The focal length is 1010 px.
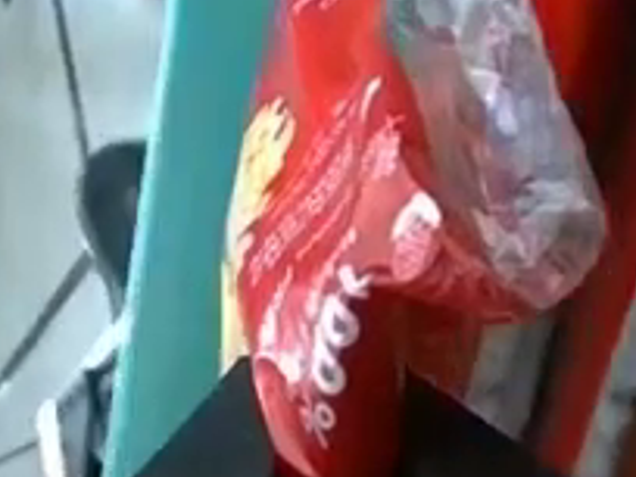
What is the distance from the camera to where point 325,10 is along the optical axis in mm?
96

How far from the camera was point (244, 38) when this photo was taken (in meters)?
0.193

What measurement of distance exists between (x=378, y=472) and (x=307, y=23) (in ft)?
0.141

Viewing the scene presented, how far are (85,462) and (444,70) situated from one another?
19.33 inches

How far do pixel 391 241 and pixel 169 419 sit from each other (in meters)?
0.152

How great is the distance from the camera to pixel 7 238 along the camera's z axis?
11.993 ft

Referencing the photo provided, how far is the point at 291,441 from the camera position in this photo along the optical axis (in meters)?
0.082

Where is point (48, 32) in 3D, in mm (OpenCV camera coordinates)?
(-879, -669, 3222)

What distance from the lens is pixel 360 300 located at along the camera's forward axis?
8.1 cm

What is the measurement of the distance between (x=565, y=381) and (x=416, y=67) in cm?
8.2

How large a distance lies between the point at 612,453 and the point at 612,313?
24mm

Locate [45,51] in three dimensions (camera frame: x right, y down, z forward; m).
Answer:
(-0.899, -0.615, 3.260)

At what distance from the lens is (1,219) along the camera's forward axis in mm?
3729

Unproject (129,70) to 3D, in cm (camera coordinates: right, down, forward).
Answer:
(-51.4, -45.5, 270.5)

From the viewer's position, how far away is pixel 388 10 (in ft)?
0.297

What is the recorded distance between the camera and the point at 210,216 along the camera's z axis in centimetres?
20.5

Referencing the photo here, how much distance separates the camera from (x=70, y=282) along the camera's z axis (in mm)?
3125

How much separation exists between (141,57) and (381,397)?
2.627 meters
